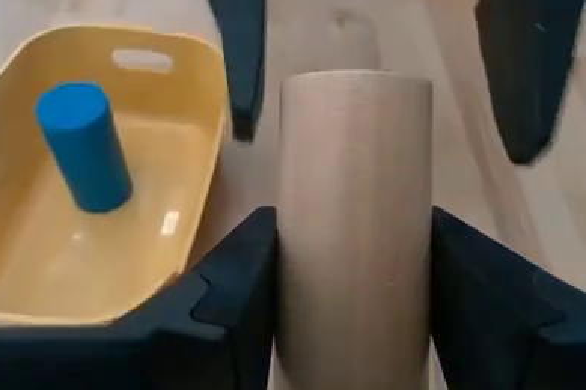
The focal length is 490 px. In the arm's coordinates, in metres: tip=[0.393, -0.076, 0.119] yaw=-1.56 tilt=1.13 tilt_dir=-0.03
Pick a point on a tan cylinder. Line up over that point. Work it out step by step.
Tan cylinder: at (354, 231)
Going straight down, the gripper lands at: (345, 237)
Offset right in the image: about -0.003 m
Offset up in the image: about -0.015 m
Image right, in the arm's axes = (cos(yaw), sin(yaw)) = (cos(-1.56), sin(-1.56)) = (0.011, -1.000)
Image up, in the arm's axes = (-sin(yaw), cos(yaw)) = (1.000, 0.011)
Move = offset right * image right + offset up * image up = -0.003 * (0.011, -1.000) + (-0.015) * (1.000, 0.011) = (-0.015, 0.003) m
Goal = tip + move = (0.393, -0.076) + (-0.015, 0.003) = (0.378, -0.073) m
Distance to move = sqrt((-0.015)^2 + 0.003^2) = 0.015 m
Lined up to begin with (within 0.02 m)? 0.015 < 0.02, so yes
